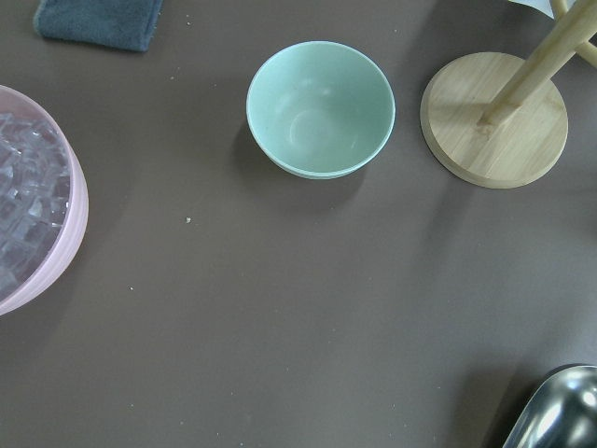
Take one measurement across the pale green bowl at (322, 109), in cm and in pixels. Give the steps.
Actual span ≈ 13.2 cm
Opposite edges: (270, 59), (370, 159)
Span in pixels = √((370 − 270)² + (159 − 59)²) = 141 px
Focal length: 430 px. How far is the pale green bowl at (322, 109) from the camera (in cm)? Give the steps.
Depth = focal length × actual span ÷ span in pixels = 430 × 13.2 ÷ 141 = 40.3 cm
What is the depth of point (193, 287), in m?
0.403
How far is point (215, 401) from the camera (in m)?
0.379
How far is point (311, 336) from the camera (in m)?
0.394
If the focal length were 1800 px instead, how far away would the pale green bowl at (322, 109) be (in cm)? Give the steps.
Depth = focal length × actual span ÷ span in pixels = 1800 × 13.2 ÷ 141 = 168.5 cm
